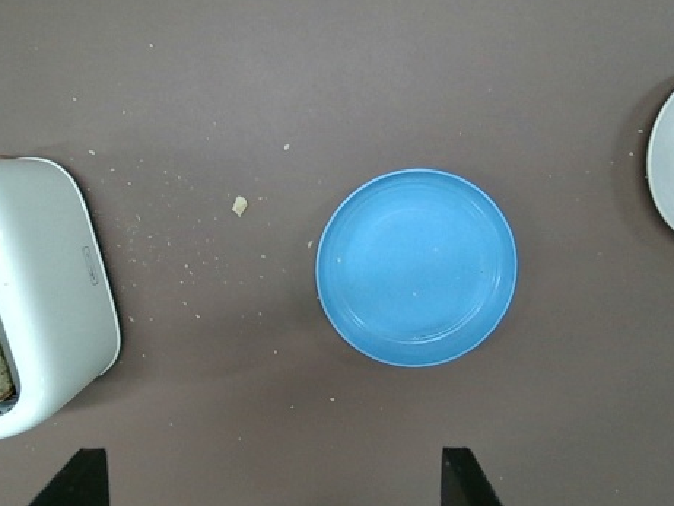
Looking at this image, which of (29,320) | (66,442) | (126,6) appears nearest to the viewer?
(29,320)

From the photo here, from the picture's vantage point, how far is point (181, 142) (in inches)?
21.88

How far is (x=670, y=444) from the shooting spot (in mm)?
620

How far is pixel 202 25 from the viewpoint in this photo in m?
0.538

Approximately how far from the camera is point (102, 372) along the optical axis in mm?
555

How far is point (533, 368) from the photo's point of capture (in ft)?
1.979

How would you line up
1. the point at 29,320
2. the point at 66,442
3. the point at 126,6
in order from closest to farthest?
the point at 29,320 → the point at 126,6 → the point at 66,442

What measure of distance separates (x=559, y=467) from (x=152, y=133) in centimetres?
55.5

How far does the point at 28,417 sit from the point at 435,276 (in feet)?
1.269

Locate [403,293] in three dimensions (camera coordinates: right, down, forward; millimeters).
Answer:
(67, 41, 581)

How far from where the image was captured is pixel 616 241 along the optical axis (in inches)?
23.00

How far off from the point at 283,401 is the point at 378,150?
28.0 cm

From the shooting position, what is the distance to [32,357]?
1.393 feet

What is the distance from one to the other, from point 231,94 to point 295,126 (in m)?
0.070

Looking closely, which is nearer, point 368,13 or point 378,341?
point 368,13

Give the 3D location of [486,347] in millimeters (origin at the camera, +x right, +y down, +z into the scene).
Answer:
(155, 99, 598)

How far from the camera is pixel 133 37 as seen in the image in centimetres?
53.8

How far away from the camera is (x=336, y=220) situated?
55.8 centimetres

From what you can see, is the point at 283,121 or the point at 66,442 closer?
the point at 283,121

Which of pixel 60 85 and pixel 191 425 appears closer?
pixel 60 85

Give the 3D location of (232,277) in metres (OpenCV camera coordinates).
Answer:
(-0.108, 0.025, 0.579)

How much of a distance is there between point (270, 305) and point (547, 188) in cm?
30.4

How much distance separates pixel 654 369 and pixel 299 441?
38.2 centimetres
